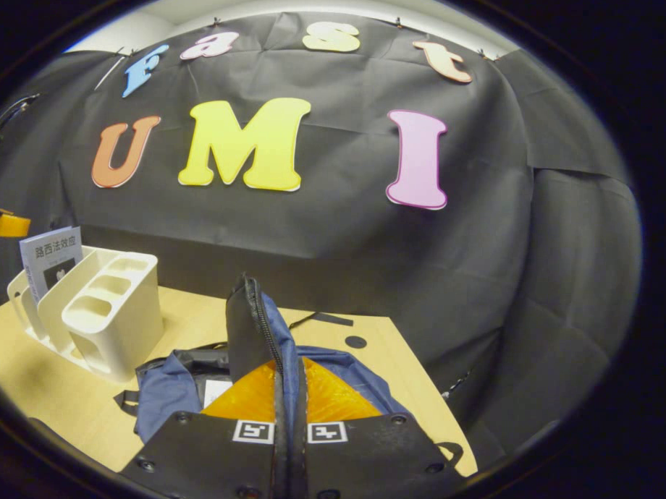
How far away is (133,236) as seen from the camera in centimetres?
55.1

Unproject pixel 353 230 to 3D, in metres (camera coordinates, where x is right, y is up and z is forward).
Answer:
(0.052, 0.055, 0.591)

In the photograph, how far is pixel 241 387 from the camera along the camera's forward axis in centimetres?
8.9

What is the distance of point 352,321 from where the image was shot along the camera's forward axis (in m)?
0.63

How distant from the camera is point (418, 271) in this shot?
62.1 cm

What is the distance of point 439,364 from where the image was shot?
66.7cm

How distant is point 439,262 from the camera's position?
61.3 centimetres

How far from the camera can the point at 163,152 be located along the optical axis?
1.674 ft

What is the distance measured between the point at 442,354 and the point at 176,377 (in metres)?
0.76

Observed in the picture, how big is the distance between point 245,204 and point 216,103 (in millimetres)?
378

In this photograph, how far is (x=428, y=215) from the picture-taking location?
0.58 m

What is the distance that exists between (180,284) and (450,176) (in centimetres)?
84.7

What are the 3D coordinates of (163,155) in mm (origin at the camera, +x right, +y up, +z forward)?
(-468, 337, 512)

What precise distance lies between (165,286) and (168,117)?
2.045 feet

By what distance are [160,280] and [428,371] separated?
3.149ft

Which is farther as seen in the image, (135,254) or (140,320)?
(135,254)

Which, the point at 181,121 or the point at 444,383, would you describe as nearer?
the point at 181,121

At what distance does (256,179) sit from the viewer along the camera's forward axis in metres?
0.56

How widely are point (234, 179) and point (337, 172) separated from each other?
0.26 metres

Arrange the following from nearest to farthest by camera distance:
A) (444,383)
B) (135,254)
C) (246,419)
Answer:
(246,419) → (135,254) → (444,383)

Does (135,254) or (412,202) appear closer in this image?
(135,254)

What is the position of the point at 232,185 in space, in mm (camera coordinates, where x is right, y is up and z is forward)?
(-250, 196, 560)

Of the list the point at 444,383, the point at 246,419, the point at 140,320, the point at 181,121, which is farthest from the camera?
the point at 444,383
